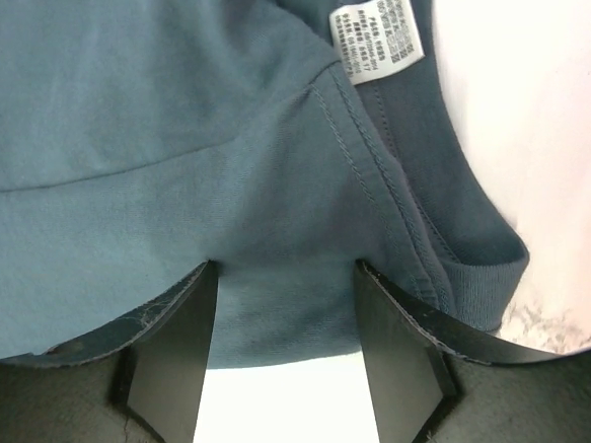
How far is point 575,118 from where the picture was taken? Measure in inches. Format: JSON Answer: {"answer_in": 5.2}
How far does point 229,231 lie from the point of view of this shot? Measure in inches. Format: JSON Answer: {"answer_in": 5.6}
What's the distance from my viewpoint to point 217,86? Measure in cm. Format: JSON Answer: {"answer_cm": 14.1}
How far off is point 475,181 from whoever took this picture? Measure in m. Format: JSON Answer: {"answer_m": 0.141}
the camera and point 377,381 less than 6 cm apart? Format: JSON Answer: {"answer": false}
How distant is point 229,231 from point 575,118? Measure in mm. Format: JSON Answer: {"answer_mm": 124}
